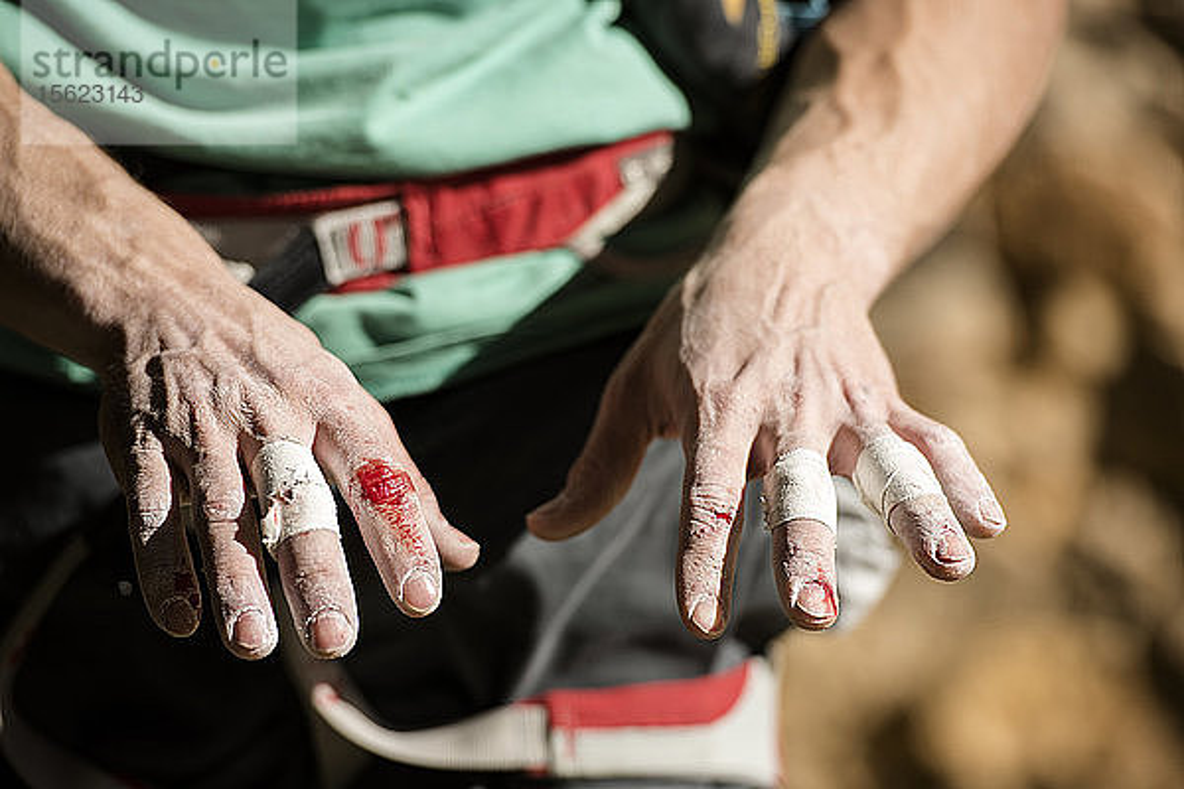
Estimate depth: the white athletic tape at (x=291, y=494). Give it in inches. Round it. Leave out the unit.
25
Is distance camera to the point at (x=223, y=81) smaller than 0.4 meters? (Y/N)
N
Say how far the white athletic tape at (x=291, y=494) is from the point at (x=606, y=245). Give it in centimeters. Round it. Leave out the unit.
23
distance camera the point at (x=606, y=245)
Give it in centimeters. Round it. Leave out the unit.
81
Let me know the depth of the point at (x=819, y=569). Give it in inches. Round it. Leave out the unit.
25
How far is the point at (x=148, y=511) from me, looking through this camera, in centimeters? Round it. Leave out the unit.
63
